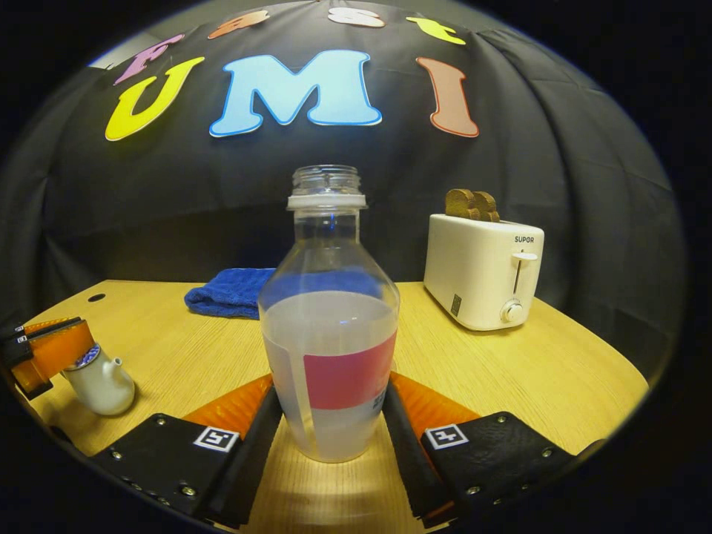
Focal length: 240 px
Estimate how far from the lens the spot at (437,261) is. Around 38.6 centimeters.
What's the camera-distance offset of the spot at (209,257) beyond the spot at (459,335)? by 15.0 centimeters
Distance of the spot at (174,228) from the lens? I'd estimate 39.6 centimeters.
